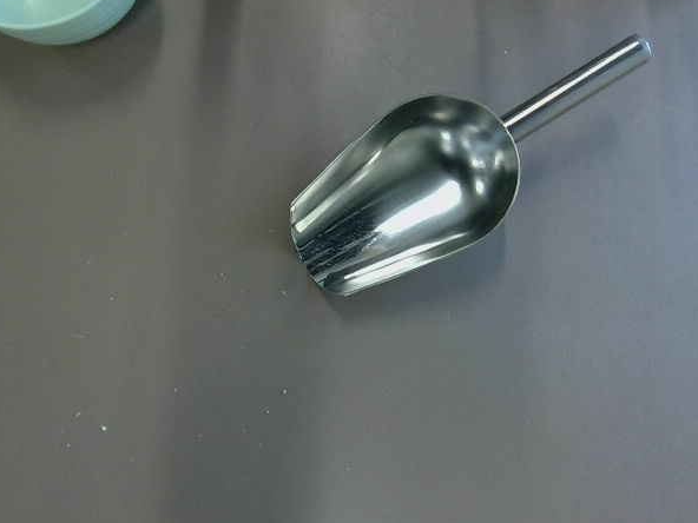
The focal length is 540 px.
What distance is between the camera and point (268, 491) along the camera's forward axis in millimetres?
335

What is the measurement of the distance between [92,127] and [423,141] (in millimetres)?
230

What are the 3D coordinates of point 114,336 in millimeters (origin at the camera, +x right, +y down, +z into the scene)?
(-153, 49, 355)

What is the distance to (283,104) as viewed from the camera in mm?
376

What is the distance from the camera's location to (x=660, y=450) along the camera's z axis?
32.8cm

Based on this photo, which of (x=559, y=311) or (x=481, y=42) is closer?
(x=559, y=311)

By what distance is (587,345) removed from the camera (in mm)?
340

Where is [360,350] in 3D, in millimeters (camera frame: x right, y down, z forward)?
(7, 57, 346)

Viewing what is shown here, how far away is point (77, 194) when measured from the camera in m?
0.37

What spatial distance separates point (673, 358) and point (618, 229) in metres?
0.09

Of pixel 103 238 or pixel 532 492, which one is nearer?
pixel 532 492

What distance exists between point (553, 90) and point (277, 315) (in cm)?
21.6

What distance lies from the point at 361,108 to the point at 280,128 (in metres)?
0.06

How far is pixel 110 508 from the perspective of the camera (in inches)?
13.27

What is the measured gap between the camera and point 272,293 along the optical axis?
0.35 m

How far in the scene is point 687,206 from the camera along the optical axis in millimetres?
351

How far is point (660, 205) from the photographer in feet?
1.16

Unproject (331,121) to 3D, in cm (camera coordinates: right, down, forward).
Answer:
(-1.2, -9.6, 37.3)

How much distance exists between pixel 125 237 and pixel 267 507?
0.20 m

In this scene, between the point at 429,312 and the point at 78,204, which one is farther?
the point at 78,204

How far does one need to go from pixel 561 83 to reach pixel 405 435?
0.757 feet
